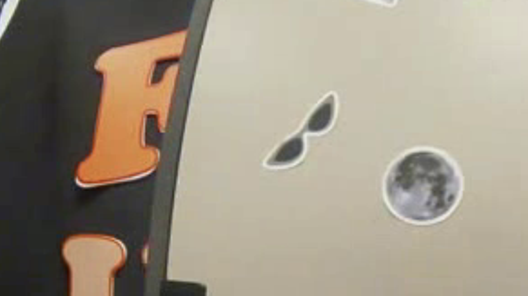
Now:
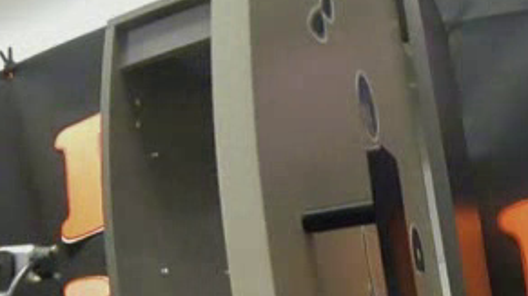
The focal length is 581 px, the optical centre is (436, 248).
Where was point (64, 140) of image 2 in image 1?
[106, 62]
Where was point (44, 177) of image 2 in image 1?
[72, 101]
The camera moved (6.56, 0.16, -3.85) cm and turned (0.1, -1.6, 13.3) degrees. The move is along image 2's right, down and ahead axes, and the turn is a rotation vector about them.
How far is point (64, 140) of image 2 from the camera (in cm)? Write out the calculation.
Match in image 1: (106, 62)
Lens distortion: too large to triangulate
Depth by eye ≈ 116.5 cm
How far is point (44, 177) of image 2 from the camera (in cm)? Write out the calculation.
Match in image 1: (72, 101)
Lens distortion: too large to triangulate
Depth by eye ≈ 117.0 cm
